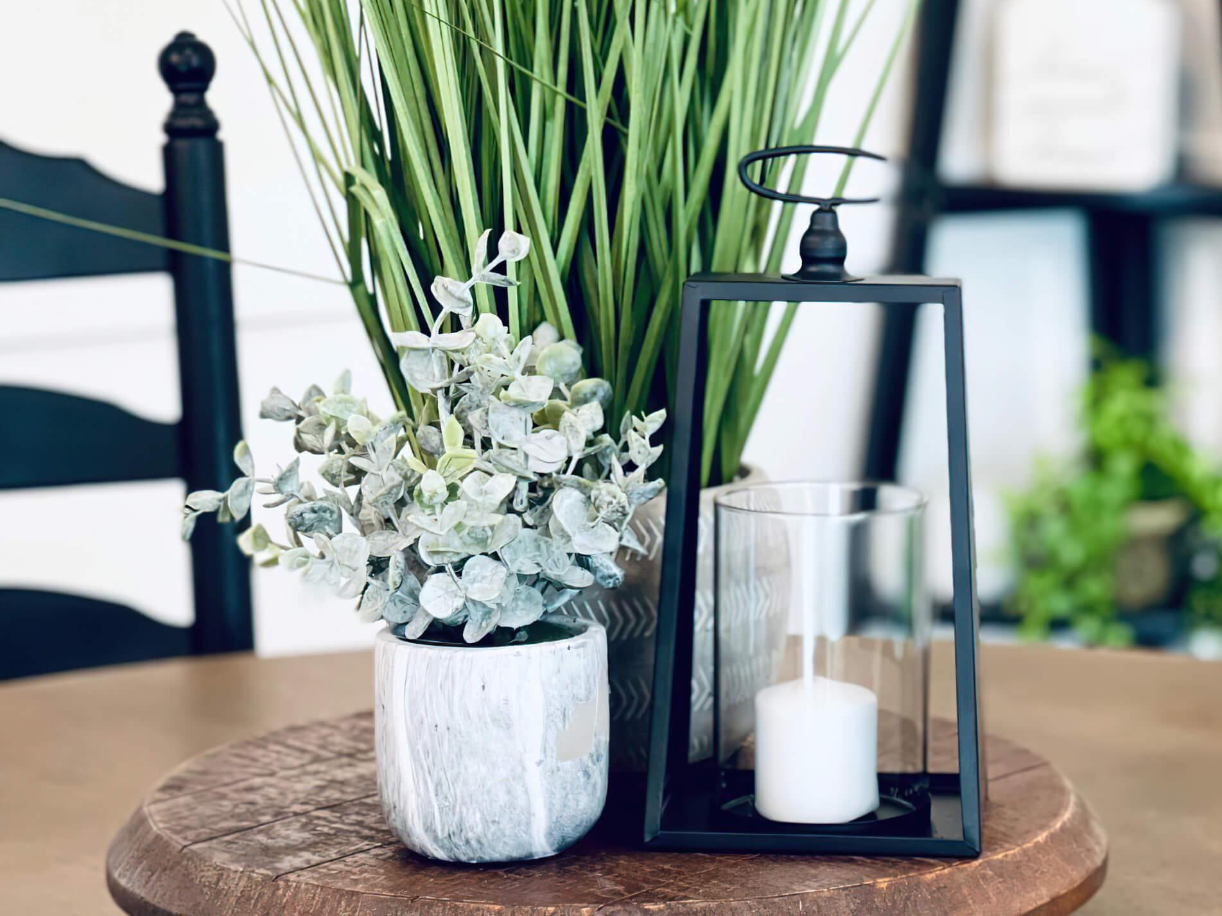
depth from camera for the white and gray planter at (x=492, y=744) Approximately 1017 mm.
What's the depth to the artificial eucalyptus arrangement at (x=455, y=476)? That's 1006 mm.
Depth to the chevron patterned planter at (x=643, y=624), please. Approximately 1124 mm.
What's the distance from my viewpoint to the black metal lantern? It's 1093 mm away.
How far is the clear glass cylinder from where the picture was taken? Roughly 1057 mm from the viewpoint.
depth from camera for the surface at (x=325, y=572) 1002 mm, roughly.
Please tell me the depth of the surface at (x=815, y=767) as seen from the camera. Around 1051 mm.
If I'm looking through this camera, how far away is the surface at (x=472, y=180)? It's about 1073 mm away.
